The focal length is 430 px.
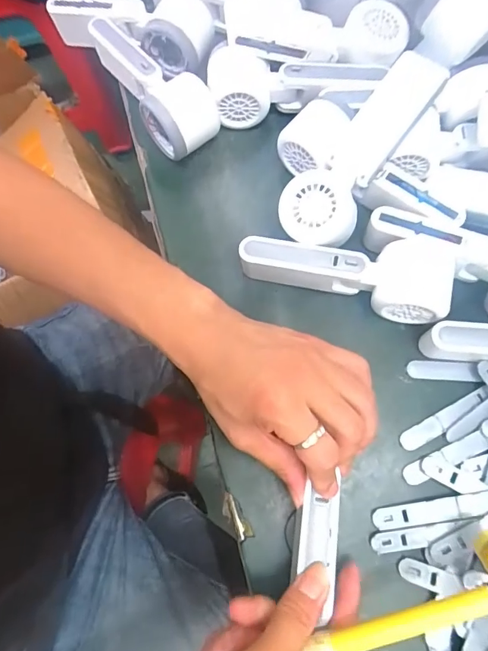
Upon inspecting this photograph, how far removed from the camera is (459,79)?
36.8 centimetres

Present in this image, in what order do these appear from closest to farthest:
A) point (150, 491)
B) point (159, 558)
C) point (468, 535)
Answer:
point (468, 535) < point (159, 558) < point (150, 491)

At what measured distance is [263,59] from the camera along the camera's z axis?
37.8 centimetres

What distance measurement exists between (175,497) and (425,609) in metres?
0.50

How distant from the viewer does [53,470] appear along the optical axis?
0.41 metres

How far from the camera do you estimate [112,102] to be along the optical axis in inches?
38.59

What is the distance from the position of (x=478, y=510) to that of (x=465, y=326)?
0.13m

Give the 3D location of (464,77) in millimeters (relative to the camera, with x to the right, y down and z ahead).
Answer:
(189, -212, 366)

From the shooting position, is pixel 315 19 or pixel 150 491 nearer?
pixel 315 19

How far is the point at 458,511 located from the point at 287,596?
0.460ft

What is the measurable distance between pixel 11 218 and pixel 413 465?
1.142 feet

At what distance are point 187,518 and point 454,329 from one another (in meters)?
0.51

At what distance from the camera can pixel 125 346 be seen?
1.744 ft

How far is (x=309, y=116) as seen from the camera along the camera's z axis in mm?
365

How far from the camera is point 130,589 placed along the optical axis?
47.0 centimetres

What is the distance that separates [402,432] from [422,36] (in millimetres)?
337

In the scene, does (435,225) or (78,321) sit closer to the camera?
(435,225)

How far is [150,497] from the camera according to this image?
68.1 centimetres

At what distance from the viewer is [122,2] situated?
414mm

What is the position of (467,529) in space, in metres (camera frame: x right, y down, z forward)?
(0.159, 0.145, 0.306)

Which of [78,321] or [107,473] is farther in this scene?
[78,321]

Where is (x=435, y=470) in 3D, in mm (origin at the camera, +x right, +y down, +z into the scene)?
(146, 110, 326)

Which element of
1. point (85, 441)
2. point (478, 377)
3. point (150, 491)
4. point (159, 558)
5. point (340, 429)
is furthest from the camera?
point (150, 491)
